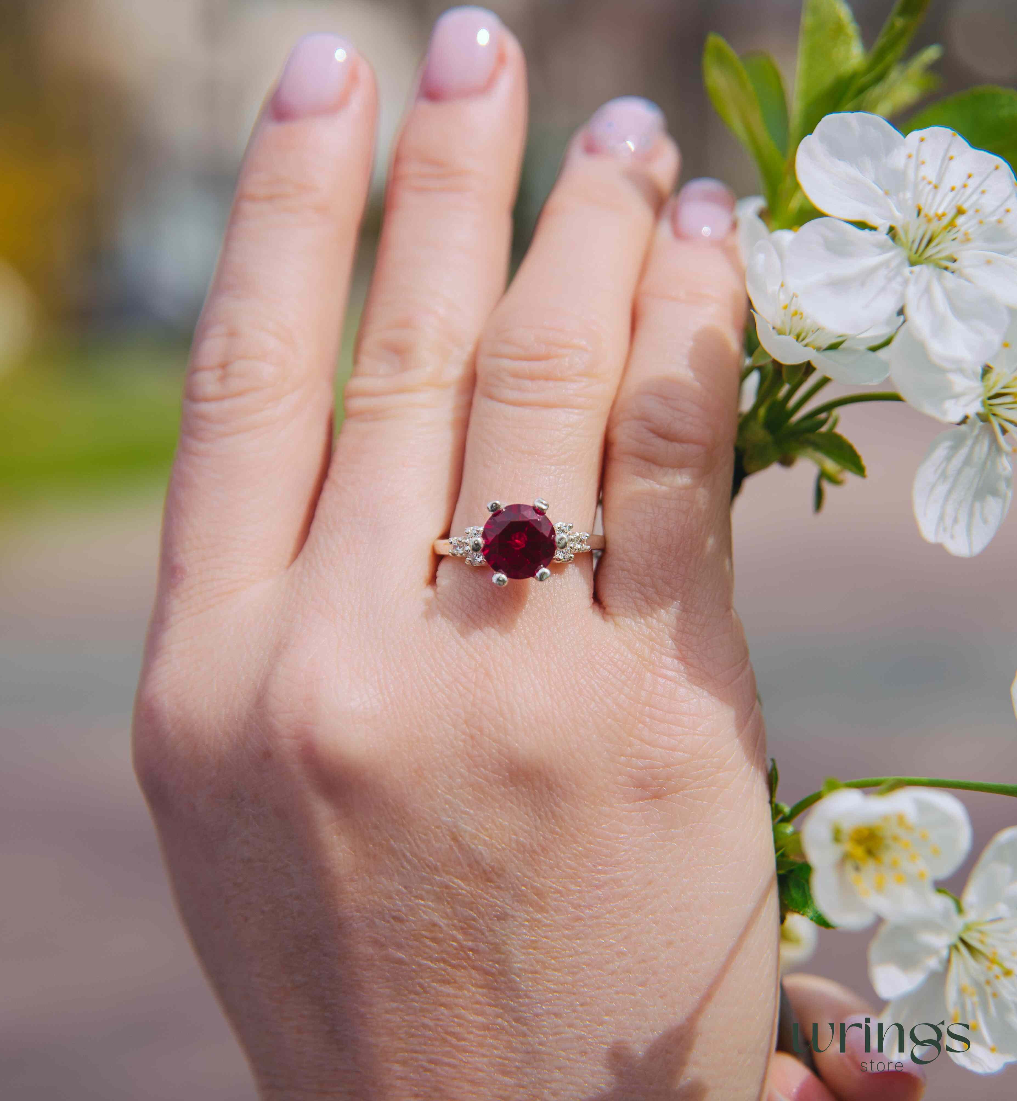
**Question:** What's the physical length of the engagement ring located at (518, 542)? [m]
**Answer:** 0.021

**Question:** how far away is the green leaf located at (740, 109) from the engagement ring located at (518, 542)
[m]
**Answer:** 0.070

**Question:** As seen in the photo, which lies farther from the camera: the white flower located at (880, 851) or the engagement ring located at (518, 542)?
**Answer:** engagement ring

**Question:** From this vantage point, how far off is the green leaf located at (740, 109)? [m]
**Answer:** 0.186

